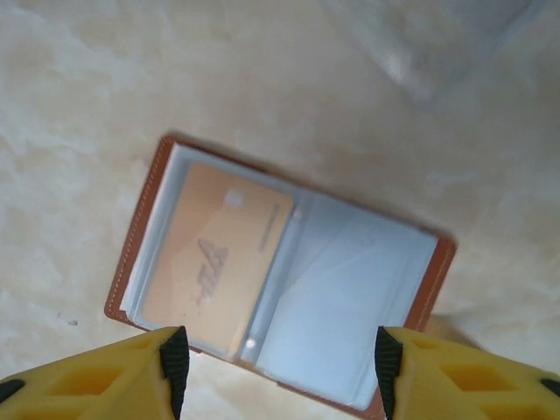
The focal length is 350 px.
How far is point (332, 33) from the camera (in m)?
0.171
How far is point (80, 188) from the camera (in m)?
0.188
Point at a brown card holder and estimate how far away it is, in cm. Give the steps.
Pixel: (289, 280)
Opposite edges: (243, 365), (311, 187)
Size in the image = √((311 − 243)² + (365 − 187)²) = 191 px
Physical size ≈ 10.1 cm
Distance from the camera = focal length × physical size / size in the image = 350 × 10.1 / 191 = 18.5 cm
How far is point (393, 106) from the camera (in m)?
0.171
